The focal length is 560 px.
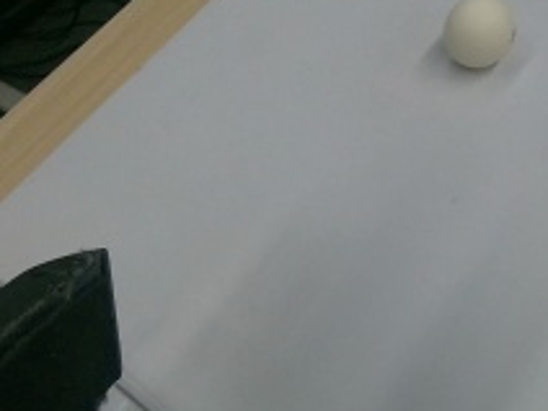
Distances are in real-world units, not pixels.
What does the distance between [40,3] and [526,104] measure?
181.7 centimetres

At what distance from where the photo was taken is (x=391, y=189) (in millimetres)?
299

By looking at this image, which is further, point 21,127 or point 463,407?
point 21,127

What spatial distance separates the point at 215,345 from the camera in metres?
0.278

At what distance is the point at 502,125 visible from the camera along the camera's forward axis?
11.85 inches

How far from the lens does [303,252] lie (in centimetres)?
29.3

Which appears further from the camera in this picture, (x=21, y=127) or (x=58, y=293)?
(x=21, y=127)

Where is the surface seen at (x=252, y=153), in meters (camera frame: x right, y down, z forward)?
(-0.012, -0.031, 0.343)

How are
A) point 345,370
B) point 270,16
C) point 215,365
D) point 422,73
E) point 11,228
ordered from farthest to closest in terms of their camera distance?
point 270,16
point 11,228
point 422,73
point 215,365
point 345,370

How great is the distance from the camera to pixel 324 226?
29.9 cm

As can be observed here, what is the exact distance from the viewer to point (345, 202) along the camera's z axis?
0.994 feet

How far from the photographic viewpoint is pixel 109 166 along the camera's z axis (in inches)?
14.56

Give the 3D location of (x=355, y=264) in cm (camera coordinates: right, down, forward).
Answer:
(4.2, 3.0, 28.0)

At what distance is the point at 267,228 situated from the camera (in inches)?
12.15

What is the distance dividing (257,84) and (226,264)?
0.134 meters

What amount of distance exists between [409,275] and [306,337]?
59mm

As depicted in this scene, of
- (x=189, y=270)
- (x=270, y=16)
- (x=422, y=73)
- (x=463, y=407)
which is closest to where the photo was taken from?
(x=463, y=407)

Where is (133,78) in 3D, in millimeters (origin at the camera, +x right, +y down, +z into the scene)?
(-98, -89, 413)

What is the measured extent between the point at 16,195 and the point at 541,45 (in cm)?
34.1

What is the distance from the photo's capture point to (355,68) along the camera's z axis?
35.9 centimetres

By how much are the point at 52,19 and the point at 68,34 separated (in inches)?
4.47

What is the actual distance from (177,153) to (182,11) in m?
0.168

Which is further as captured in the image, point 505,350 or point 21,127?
point 21,127
